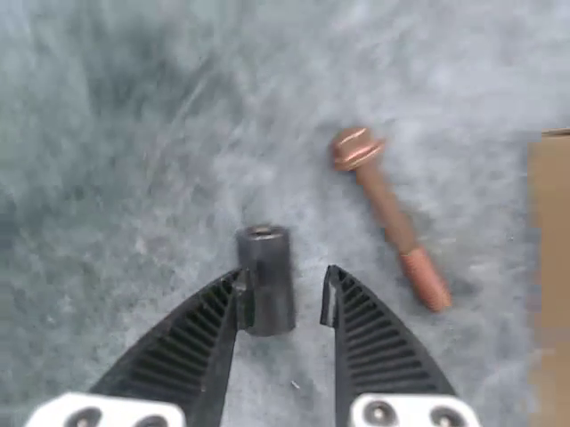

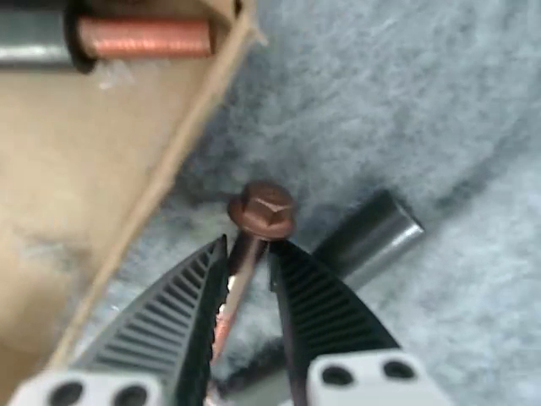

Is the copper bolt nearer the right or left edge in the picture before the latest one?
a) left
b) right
b) right

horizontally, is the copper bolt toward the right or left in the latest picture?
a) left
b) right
a) left

